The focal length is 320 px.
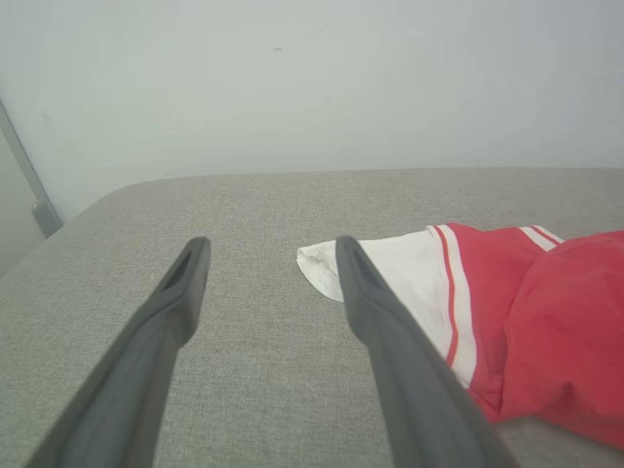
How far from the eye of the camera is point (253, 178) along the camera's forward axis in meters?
0.479

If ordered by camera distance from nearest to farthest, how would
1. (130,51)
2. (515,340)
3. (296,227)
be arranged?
(515,340)
(296,227)
(130,51)

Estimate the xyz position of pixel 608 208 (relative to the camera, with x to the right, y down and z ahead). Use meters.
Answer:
(0.313, -0.026, 0.348)

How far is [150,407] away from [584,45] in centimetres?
74.7

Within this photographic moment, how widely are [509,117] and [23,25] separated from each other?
36.15 inches

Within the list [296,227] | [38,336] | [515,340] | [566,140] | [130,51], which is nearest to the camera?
[515,340]

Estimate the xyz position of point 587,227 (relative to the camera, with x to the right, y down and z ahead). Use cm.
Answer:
(26.6, -0.7, 32.0)

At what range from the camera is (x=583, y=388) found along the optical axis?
0.509 feet

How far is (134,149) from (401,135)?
0.556 m

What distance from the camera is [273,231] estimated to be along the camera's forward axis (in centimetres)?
33.4

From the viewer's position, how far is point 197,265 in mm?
86

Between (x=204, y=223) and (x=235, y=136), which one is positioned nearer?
(x=204, y=223)

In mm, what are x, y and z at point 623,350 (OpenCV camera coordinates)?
(154, 58, 164)

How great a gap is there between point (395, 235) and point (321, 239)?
72 millimetres

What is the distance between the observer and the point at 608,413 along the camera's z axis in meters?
0.151

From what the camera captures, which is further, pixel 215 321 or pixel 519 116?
pixel 519 116

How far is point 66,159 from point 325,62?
613mm

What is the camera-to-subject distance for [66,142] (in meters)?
0.644

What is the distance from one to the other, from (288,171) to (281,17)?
0.275m

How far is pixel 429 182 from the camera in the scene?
1.393ft

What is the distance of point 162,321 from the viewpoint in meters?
0.070

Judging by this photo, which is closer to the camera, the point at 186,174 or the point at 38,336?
the point at 38,336

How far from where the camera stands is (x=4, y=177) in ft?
2.003
